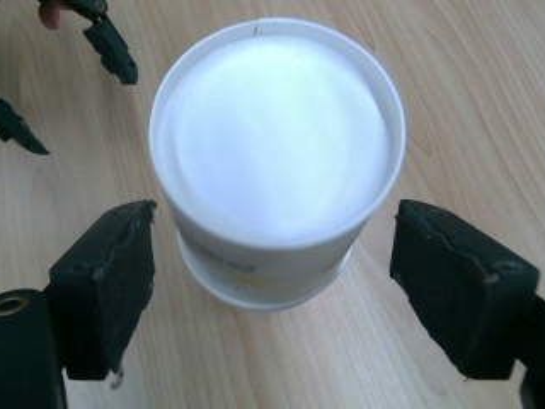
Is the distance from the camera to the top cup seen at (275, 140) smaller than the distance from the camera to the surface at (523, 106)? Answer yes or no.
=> yes
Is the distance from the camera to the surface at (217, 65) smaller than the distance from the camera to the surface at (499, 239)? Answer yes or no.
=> yes
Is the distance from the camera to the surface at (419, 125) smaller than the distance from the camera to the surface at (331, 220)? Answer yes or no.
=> no
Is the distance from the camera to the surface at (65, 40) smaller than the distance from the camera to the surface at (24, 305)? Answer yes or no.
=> no
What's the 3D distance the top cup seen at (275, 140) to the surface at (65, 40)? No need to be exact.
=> 11 inches or so.
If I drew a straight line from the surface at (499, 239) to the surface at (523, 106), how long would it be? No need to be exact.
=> Close to 4 inches.
